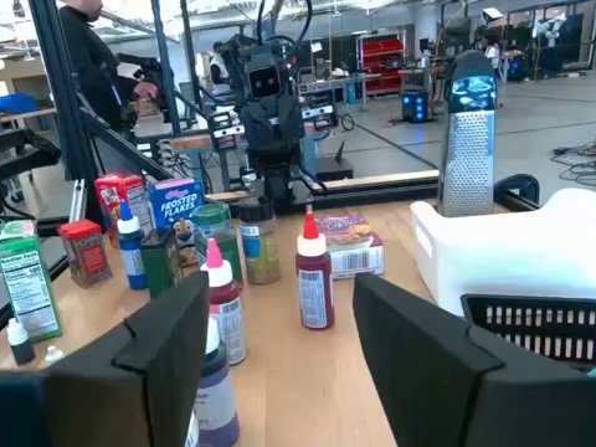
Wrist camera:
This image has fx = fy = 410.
### In the camera image, which way should you move to go from the bottle at pixel (222, 293) toward the white cap at pixel (16, 330), left or right?
a. left b. right
a

### From the camera's view, which side of the bottle at pixel (222, 293) faces away from the white cap at pixel (16, 330), left or right, so a sideways reach there won't hit the white cap at pixel (16, 330)?
a. left b. right
b

